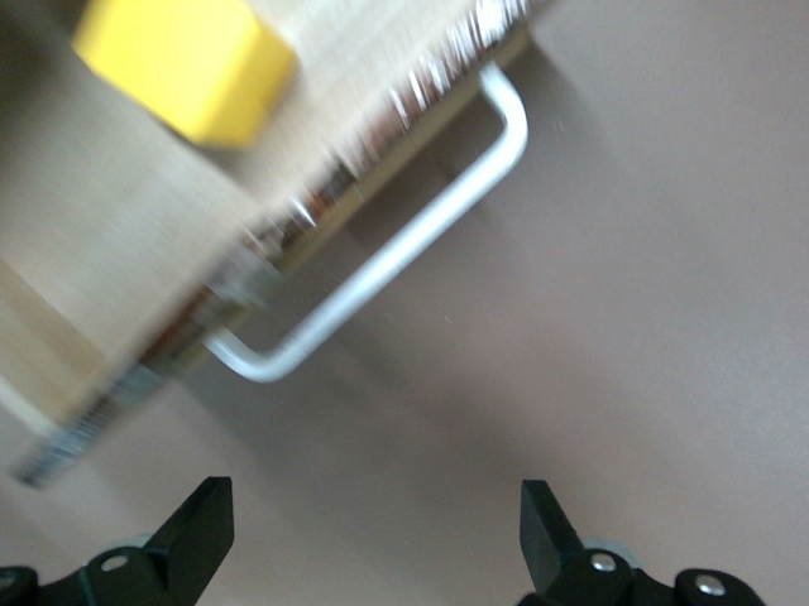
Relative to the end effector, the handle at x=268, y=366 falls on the left.
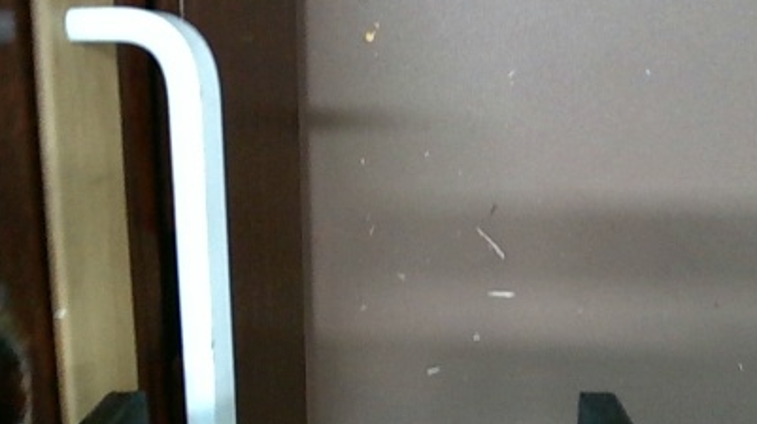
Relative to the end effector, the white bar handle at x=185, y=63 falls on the left.
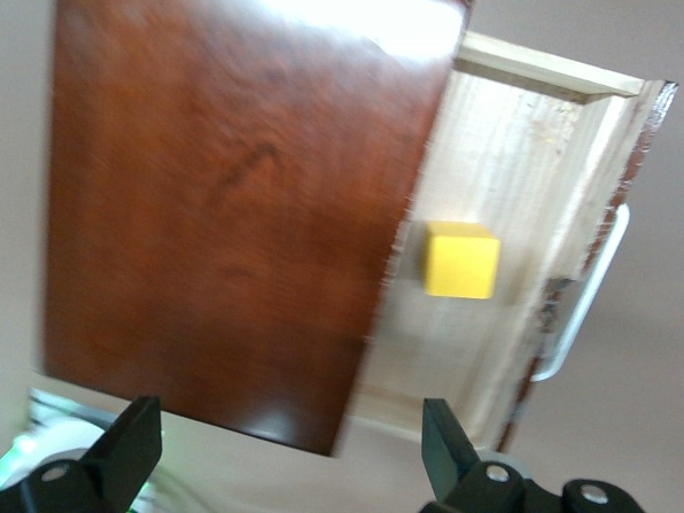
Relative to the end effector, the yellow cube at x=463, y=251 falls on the right.
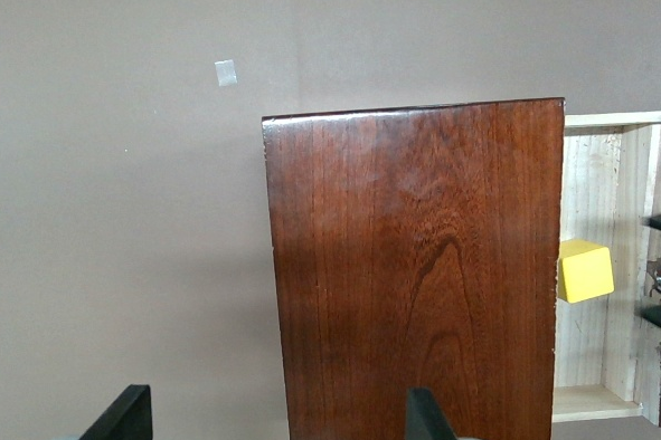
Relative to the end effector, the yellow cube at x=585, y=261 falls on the right.
